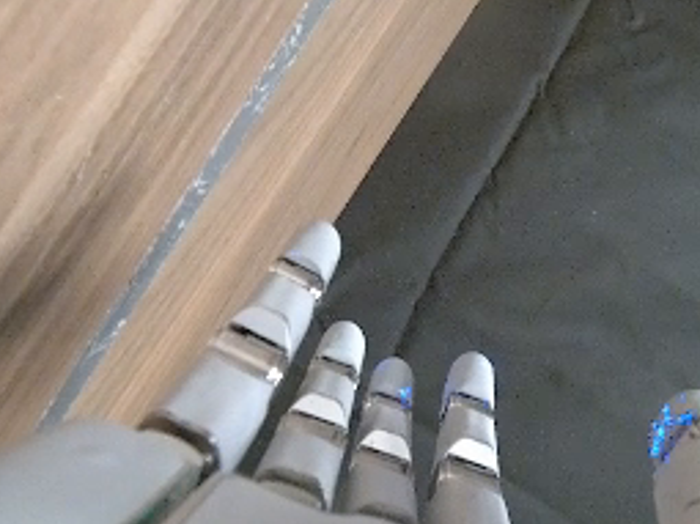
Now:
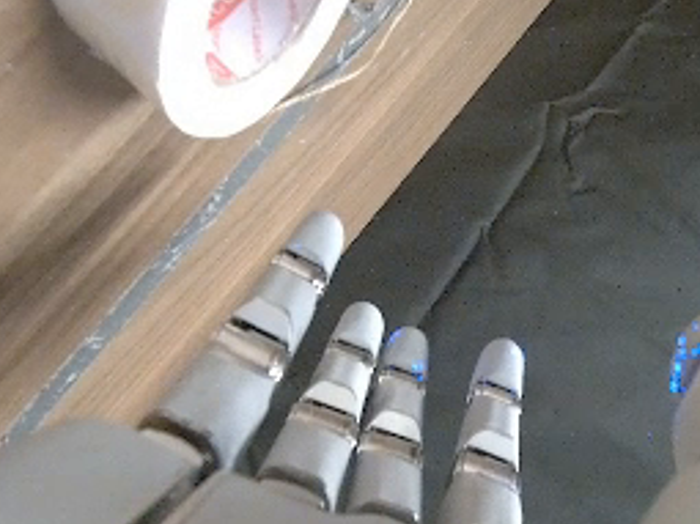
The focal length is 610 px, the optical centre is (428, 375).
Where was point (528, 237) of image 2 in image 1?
[586, 85]
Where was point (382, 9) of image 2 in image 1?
out of view
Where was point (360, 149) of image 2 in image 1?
out of view
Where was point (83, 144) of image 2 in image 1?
out of view
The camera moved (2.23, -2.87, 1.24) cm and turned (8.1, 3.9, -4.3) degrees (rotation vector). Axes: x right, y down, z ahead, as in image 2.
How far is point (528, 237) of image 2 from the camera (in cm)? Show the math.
Same point in image 1: (586, 85)
Lens distortion: small, but non-square pixels can throw off triangulation
Depth by eye ~ 52.3 cm
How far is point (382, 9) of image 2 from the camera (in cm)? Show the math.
Same point in image 1: out of view, so can't triangulate
Depth by eye ~ 25.5 cm
